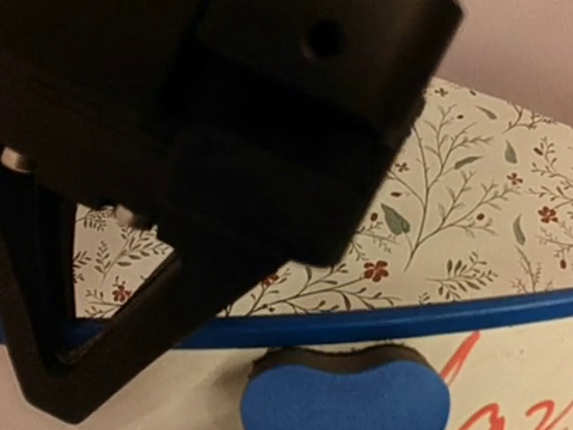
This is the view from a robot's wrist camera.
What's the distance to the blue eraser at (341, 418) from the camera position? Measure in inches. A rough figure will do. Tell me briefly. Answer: Seen from the camera, the blue eraser at (341, 418) lies at a depth of 3 inches.
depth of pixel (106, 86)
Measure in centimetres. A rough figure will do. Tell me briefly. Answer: The distance between the lens and pixel (106, 86) is 4 centimetres.
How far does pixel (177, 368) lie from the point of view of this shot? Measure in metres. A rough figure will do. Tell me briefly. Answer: Pixel (177, 368) sits 0.10 metres from the camera.
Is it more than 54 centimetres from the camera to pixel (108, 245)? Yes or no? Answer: No
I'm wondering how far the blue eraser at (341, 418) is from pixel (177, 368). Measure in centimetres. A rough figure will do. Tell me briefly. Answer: Straight-line distance, pixel (177, 368) to the blue eraser at (341, 418): 4 centimetres.
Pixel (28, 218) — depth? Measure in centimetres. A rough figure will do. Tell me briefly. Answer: From the viewpoint of this photo, pixel (28, 218) is 8 centimetres away.
